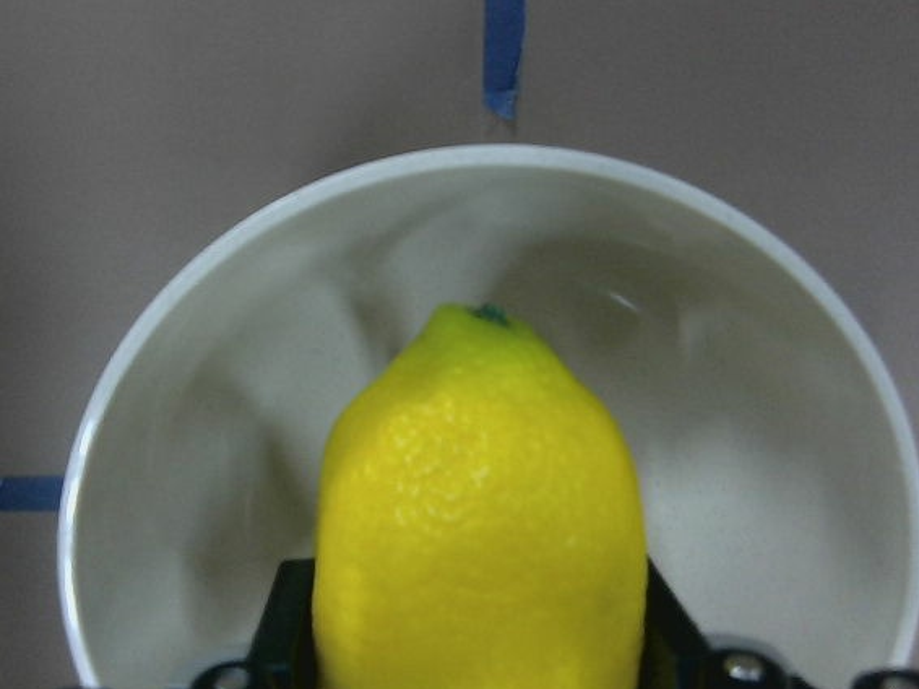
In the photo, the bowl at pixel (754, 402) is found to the right of the gripper.
